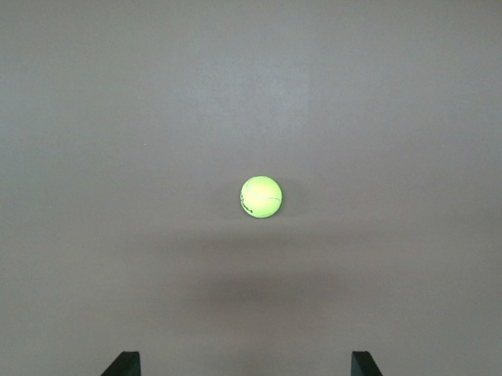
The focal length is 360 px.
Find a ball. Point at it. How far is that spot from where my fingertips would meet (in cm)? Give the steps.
Where the fingertips would meet: at (247, 357), depth ≈ 16.4 cm
Ball: at (261, 197), depth ≈ 54.1 cm
Forward = object depth − fingertip depth = 54.1 − 16.4 = 37.7 cm
Right of the fingertips ≈ -0.2 cm
Down from the fingertips ≈ -10.0 cm
Straight-line distance = √(forward² + right² + down²) = √(37.7² + (-0.2)² + (-10.0)²) = 39.0 cm
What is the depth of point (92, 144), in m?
0.578
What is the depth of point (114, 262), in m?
0.618
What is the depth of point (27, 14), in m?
0.540
